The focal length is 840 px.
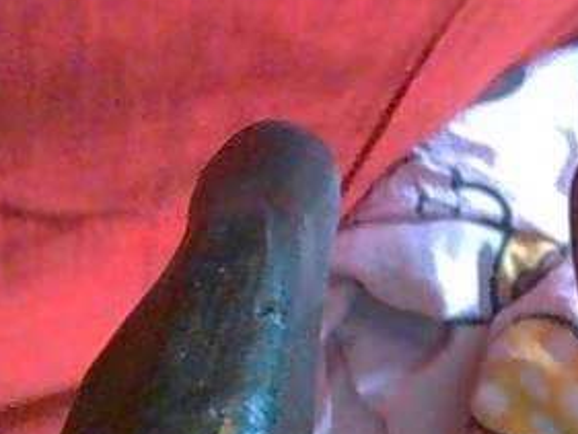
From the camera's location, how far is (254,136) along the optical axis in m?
0.105

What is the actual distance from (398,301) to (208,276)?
30.4cm

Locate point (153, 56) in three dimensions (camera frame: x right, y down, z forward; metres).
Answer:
(-0.021, -0.025, 0.129)

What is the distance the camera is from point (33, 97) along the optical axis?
11.9 cm

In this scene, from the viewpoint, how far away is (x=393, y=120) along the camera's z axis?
240 mm

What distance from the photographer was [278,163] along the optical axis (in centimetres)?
9.6

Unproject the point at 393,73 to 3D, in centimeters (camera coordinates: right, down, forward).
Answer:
(2.5, -3.6, 20.1)

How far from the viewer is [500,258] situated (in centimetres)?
36.2

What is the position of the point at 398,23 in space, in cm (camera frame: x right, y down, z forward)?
(2.3, -4.2, 17.7)

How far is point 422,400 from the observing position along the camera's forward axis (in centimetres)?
36.1

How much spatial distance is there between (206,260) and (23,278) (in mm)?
96

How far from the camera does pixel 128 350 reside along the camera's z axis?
6.7 cm

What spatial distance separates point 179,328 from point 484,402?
284 millimetres

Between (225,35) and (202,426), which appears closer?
(202,426)

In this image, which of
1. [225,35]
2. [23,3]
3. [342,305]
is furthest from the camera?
[342,305]

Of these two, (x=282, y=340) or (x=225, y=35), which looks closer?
(x=282, y=340)

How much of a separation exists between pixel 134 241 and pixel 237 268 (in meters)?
0.113

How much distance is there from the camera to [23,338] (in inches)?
6.95

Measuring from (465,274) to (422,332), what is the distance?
3.3cm

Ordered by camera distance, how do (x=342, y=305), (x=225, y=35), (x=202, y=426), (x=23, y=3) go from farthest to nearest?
(x=342, y=305), (x=225, y=35), (x=23, y=3), (x=202, y=426)

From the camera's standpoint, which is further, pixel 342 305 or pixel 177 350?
pixel 342 305

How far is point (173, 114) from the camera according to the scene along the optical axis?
0.148m

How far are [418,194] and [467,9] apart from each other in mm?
175
